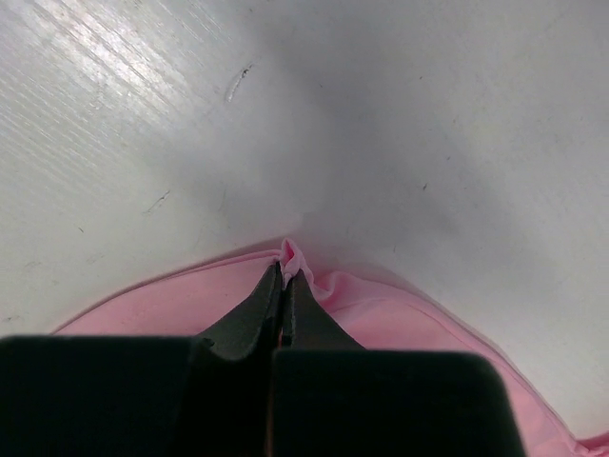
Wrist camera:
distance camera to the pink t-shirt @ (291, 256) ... 15.9 centimeters
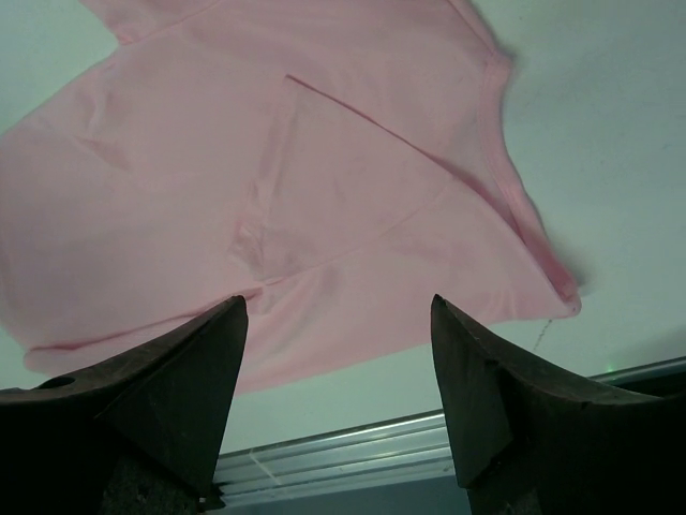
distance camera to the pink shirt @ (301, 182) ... 32.0 centimeters
